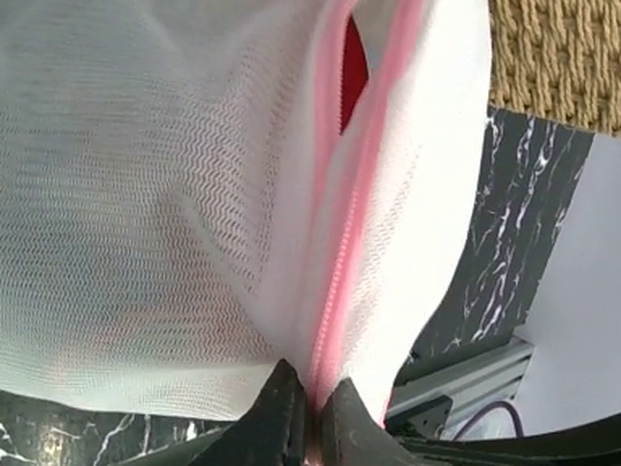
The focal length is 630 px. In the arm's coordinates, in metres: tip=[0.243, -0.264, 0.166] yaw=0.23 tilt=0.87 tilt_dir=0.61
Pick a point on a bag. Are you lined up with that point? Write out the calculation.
Bag: pixel (81, 170)
Where the gripper would land if it went straight down: (18, 187)
Gap right in the picture ≈ -0.020 m, ignoring height (the point only appears right of the landing spot because of the viewpoint)
Gap up in the picture ≈ 0.041 m
Picture right, in the arm's axes = (cos(yaw), sin(yaw)) = (cos(0.23), sin(0.23)) = (0.974, 0.228)
Picture up, in the arm's axes = (-sin(yaw), cos(yaw)) = (-0.228, 0.974)
Move = gap right × picture right + gap up × picture up = -0.020 × (0.974, 0.228) + 0.041 × (-0.228, 0.974) = (-0.029, 0.035) m
Goal = tip + move = (0.243, -0.264) + (-0.029, 0.035) = (0.214, -0.229) m
Distance to move = √((-0.029)² + 0.035²) = 0.045 m
Lined up (within 0.02 m)? 0.045 ≥ 0.02, so no
